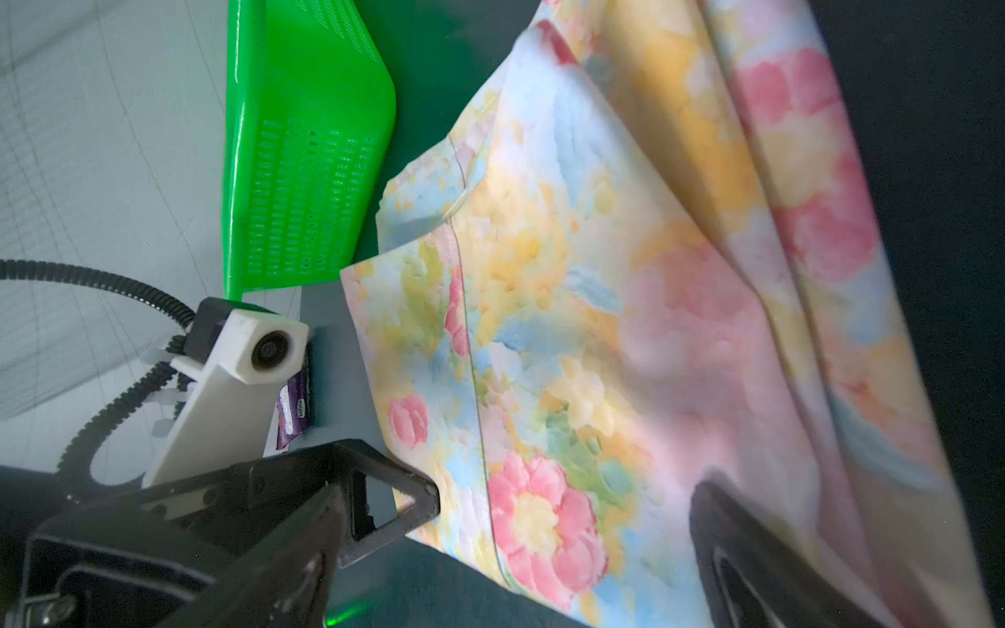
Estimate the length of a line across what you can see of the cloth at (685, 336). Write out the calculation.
Physical size ≈ 21.7 cm
Edge pixels: (381, 425), (890, 277)
Size in pixels = √((890 - 381)² + (425 - 277)²) = 530 px
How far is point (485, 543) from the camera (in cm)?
15.2
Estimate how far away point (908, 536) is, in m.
0.071
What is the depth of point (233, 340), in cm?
17.1
